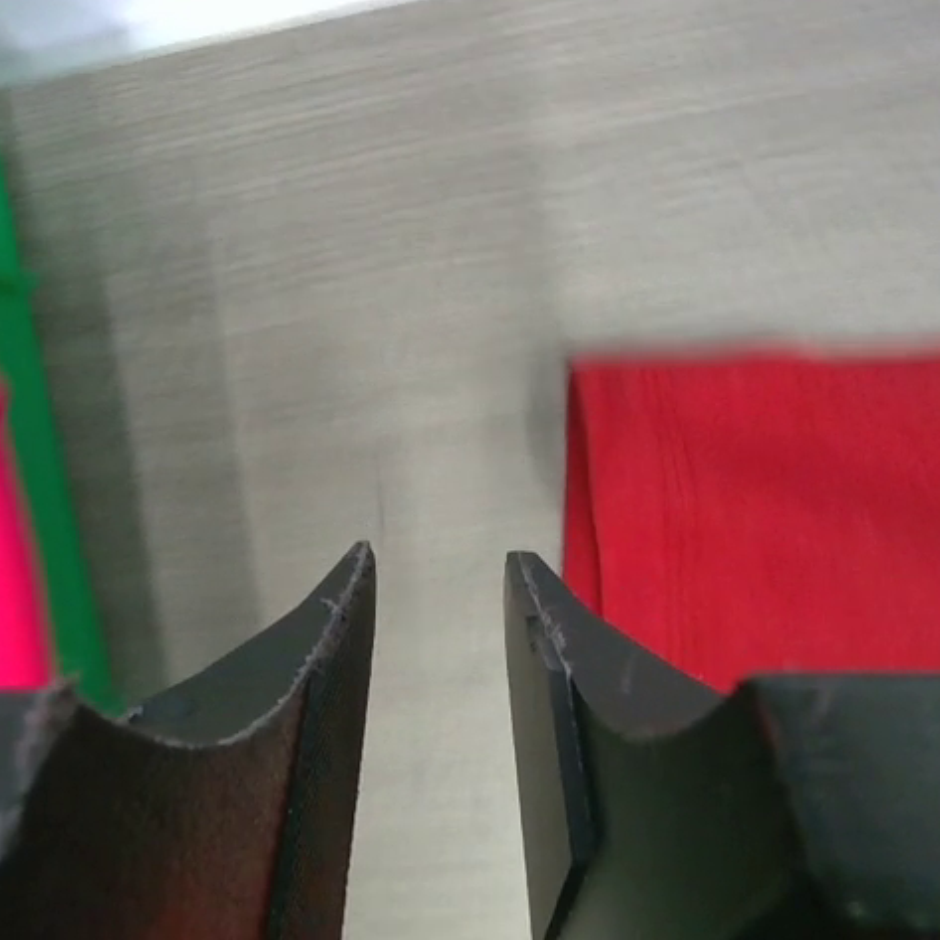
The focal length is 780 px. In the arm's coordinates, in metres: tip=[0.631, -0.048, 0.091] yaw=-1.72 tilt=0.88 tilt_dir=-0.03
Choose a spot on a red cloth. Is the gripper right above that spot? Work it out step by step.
Red cloth: pixel (782, 511)
Where the gripper would land: (482, 531)
Error right in the picture ≈ 0.080 m
Error up in the picture ≈ 0.007 m
Picture right, in the arm's axes = (cos(yaw), sin(yaw)) = (cos(-1.72), sin(-1.72)) = (-0.149, -0.989)
Picture up, in the arm's axes = (-sin(yaw), cos(yaw)) = (0.989, -0.149)
Move = error right · picture right + error up · picture up = 0.080 · (-0.149, -0.989) + 0.007 · (0.989, -0.149) = (-0.005, -0.080) m
Goal = tip + move = (0.631, -0.048) + (-0.005, -0.080) = (0.626, -0.128) m
Length of the move = √((-0.005)² + (-0.080)²) = 0.080 m
Lined up (within 0.02 m)? 0.080 ≥ 0.02, so no
